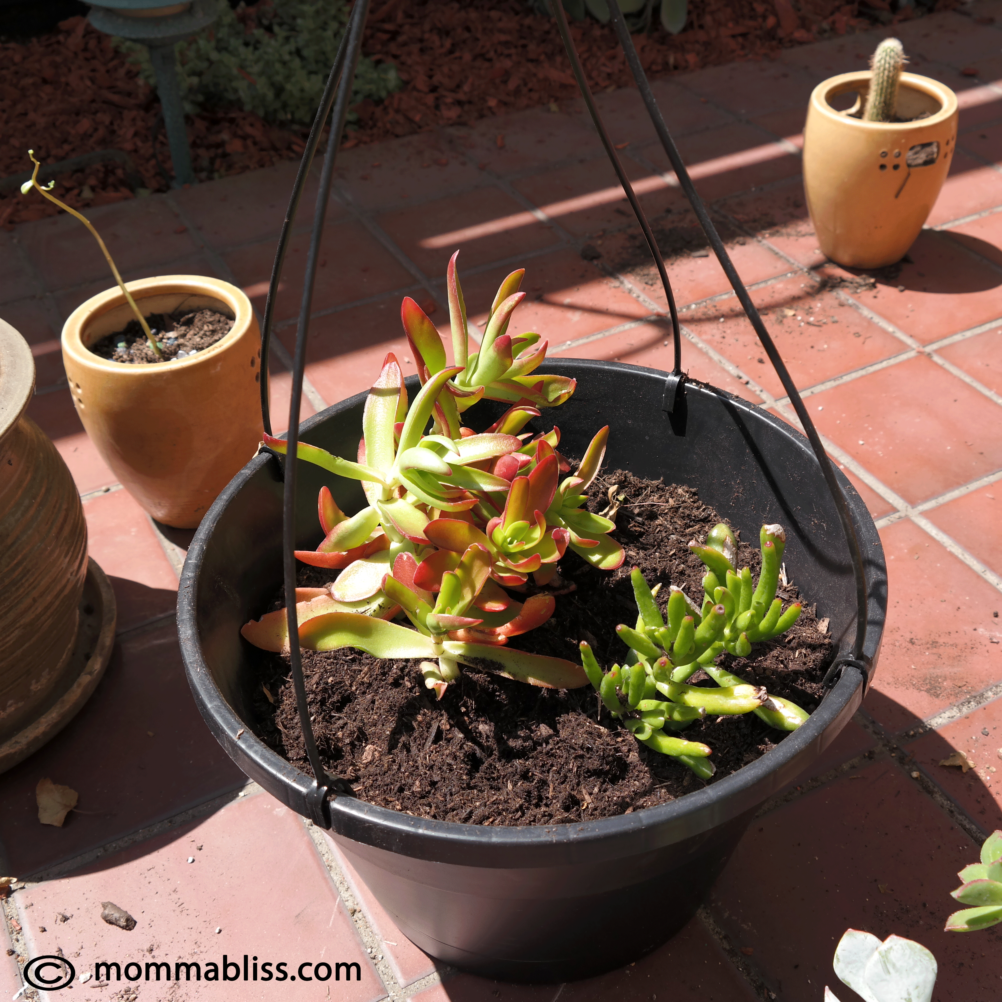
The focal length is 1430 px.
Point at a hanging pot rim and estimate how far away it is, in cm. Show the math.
Pixel: (538, 835)
Opposite edges: (207, 719), (859, 704)
Size in the image = √((859 - 207)² + (719 - 704)²) = 652 px
Physical size ≈ 23.1 cm
Distance = focal length × physical size / size in the image = 1430 × 23.1 / 652 = 50.7 cm
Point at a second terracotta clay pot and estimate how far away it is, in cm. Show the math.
Pixel: (168, 399)
Opposite edges: (146, 279), (192, 527)
Size in the image = √((192 - 146)² + (527 - 279)²) = 252 px
Physical size ≈ 14.3 cm
Distance = focal length × physical size / size in the image = 1430 × 14.3 / 252 = 81.1 cm
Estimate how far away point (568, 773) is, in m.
0.574
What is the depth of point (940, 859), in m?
0.672
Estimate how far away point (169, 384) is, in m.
0.779
